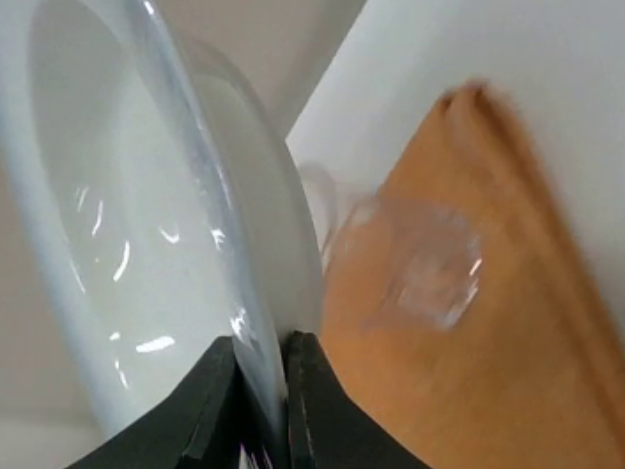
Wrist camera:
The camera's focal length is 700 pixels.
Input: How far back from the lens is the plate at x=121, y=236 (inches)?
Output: About 9.3 inches
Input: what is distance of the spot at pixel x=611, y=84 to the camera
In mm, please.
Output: About 311 millimetres
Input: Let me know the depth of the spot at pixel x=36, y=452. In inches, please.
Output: About 38.0 inches
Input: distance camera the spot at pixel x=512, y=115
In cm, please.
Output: About 34.2 centimetres
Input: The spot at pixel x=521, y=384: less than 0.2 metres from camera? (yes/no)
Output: No
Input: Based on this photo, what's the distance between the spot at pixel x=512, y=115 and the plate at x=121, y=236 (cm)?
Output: About 20.2 centimetres
